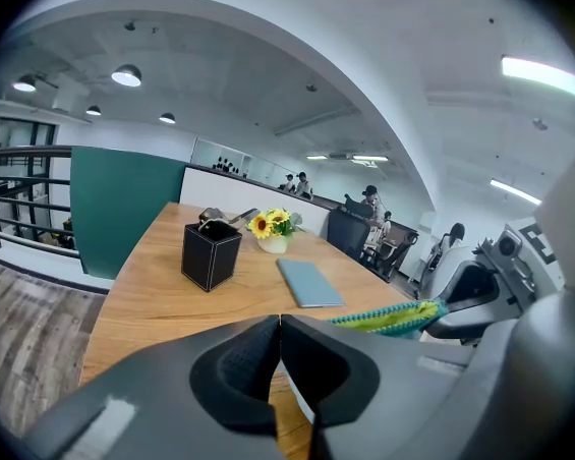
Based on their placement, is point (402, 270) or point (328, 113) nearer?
point (328, 113)

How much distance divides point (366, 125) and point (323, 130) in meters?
1.463

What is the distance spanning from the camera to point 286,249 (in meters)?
0.661

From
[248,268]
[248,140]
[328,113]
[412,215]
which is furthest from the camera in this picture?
[248,140]

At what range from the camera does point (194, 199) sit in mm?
781

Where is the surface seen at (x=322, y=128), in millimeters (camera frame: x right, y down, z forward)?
(1013, -2948, 3999)

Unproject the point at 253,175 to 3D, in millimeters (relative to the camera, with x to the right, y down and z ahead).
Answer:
(-1207, -1990, 5354)

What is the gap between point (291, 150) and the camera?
17.969 feet

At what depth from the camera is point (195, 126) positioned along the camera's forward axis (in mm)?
3884

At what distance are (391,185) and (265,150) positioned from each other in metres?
4.307

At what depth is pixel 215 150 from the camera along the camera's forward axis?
4.744 metres

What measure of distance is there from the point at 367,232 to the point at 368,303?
1085 millimetres

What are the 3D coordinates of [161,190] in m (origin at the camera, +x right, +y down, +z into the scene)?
(-0.695, -0.227, 0.693)

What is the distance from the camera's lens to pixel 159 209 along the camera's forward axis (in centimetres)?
71.4

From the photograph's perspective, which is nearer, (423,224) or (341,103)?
(341,103)

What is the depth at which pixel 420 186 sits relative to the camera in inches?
99.81

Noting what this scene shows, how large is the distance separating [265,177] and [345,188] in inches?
113.88

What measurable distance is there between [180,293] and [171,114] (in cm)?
583.6

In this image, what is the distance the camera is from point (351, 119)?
3005 millimetres

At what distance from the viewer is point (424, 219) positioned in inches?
127.75

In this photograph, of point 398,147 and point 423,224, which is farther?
point 423,224

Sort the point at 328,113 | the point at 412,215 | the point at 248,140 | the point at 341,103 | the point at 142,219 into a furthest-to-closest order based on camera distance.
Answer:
1. the point at 248,140
2. the point at 412,215
3. the point at 328,113
4. the point at 341,103
5. the point at 142,219

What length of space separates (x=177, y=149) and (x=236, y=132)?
1.997 meters
